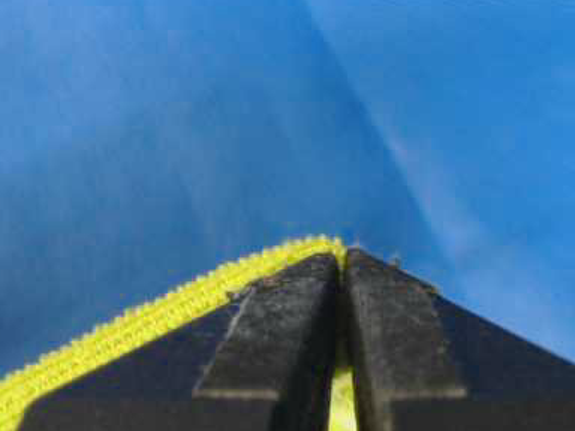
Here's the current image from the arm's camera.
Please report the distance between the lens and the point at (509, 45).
About 9.8 inches.
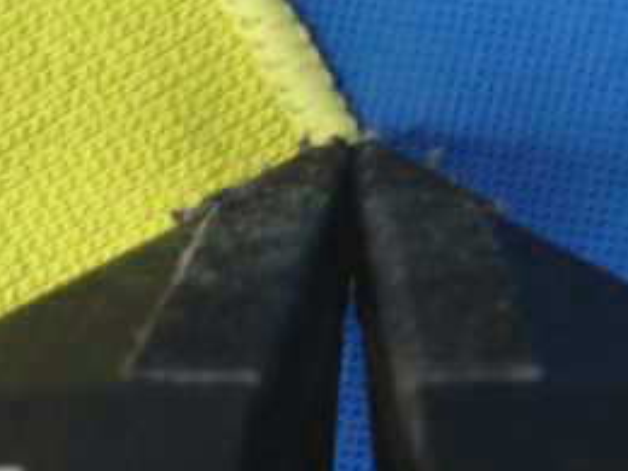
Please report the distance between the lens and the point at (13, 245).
About 6.6 inches.
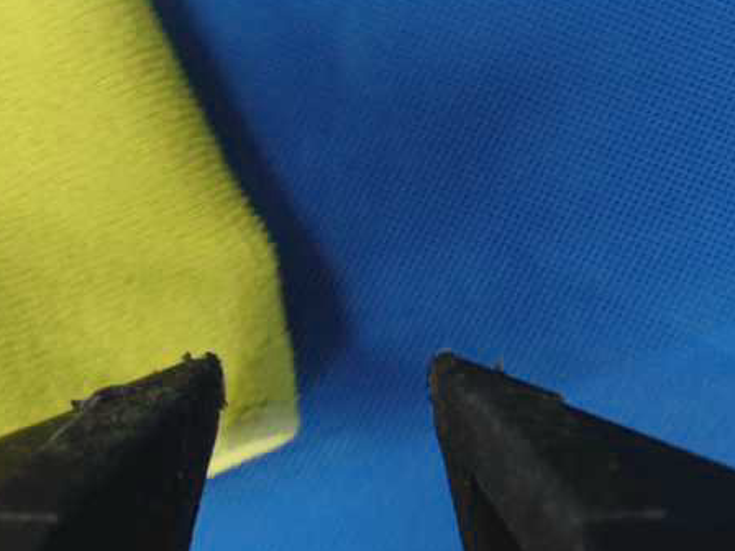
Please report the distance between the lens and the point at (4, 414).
About 7.4 inches.
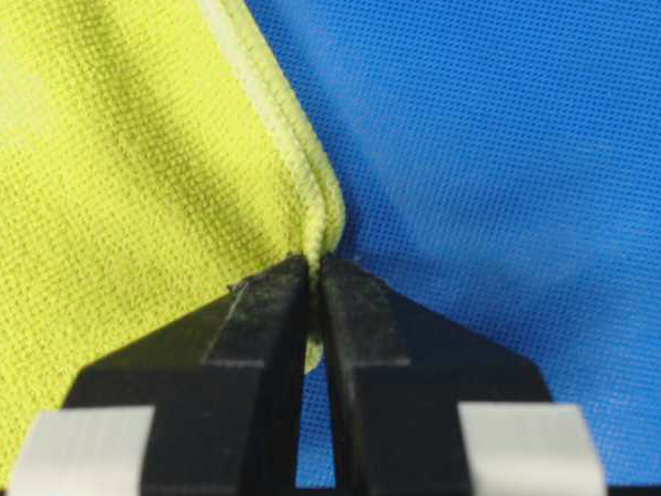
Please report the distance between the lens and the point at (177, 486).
About 2.9 inches.
